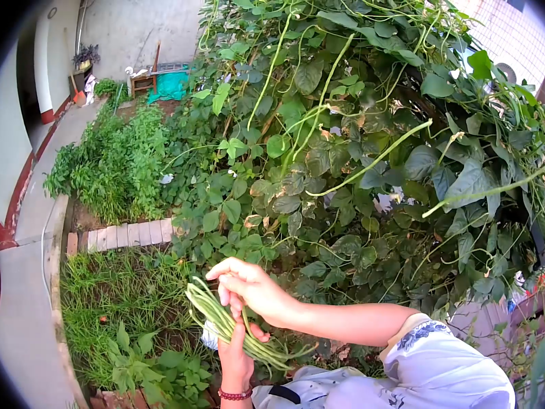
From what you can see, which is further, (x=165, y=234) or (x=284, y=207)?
(x=165, y=234)

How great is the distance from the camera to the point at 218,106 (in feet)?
1.893

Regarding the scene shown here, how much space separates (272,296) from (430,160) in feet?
1.129

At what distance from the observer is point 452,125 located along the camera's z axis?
224mm

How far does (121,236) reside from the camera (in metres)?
1.287

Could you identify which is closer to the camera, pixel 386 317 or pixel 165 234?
pixel 386 317

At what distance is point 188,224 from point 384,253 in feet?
3.799

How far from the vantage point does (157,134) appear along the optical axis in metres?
1.284

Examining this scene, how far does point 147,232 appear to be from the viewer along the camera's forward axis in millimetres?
1387

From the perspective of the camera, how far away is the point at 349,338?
0.836ft

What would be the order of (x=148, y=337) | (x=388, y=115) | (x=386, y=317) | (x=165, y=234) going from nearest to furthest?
(x=386, y=317) < (x=388, y=115) < (x=148, y=337) < (x=165, y=234)

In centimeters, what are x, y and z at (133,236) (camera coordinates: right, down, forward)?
(-102.3, 21.6, 127.9)

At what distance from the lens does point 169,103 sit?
2433mm

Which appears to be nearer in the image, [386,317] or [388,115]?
[386,317]

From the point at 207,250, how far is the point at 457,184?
3.979ft

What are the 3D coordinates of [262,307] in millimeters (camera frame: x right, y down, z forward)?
(-16, 142, 264)

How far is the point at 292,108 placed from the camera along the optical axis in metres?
0.583

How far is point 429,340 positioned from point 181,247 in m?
1.396

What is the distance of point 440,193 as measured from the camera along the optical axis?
0.243 metres

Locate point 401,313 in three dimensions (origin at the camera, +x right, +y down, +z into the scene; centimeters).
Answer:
(20.4, 17.2, 25.3)

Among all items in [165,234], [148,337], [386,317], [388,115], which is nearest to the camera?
[386,317]

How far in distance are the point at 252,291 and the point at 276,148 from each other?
52.7 cm

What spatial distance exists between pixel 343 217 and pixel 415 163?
38.2 cm
